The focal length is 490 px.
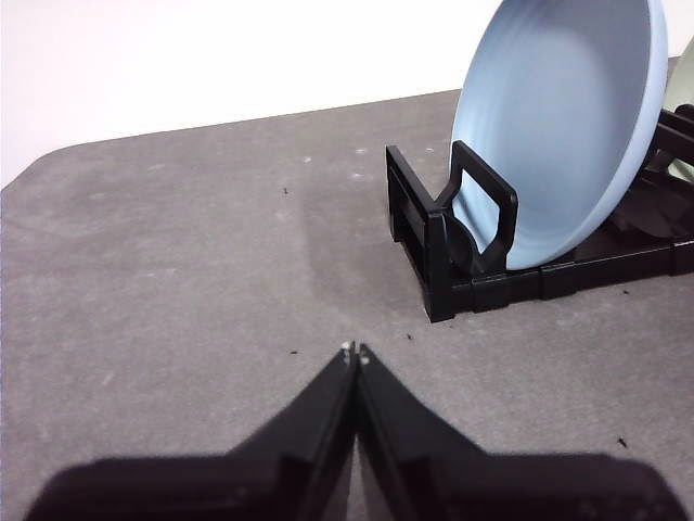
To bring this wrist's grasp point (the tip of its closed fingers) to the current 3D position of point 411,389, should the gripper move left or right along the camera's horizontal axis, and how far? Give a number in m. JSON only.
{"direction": "right", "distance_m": 0.031}

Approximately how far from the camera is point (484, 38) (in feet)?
1.241

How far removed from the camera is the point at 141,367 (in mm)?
309

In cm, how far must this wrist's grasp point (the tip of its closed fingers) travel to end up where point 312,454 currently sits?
5.5

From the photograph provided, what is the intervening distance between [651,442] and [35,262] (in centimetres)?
47.5

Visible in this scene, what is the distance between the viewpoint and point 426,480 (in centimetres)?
5.5

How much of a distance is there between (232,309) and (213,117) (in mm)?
481

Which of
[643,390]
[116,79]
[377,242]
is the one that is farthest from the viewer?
[116,79]

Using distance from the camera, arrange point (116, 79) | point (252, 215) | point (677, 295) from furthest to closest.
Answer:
point (116, 79), point (252, 215), point (677, 295)

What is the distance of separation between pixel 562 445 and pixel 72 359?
296 mm

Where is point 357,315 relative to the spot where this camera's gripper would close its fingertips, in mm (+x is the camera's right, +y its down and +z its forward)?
(1, 10, 200)

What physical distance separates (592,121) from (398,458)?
0.283m

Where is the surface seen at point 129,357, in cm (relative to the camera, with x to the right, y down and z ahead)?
(-14.5, 6.2, 31.8)

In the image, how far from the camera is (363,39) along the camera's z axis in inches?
28.39

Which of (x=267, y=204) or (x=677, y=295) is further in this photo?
(x=267, y=204)

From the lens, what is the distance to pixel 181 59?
2.279ft

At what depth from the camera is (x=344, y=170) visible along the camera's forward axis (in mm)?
542

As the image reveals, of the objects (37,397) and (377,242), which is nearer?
(37,397)

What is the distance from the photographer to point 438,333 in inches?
12.18

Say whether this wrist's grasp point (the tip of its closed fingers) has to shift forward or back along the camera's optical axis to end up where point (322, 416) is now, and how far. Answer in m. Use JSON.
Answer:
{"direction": "back", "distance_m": 0.042}

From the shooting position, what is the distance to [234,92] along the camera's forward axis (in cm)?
72.8

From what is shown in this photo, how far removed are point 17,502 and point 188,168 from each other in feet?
1.388

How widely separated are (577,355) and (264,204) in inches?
12.58

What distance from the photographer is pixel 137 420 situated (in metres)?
0.274

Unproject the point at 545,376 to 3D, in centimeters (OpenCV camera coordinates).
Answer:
(10.5, 6.3, 27.2)

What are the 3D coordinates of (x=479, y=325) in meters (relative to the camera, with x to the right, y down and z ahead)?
(0.079, 0.040, 0.312)
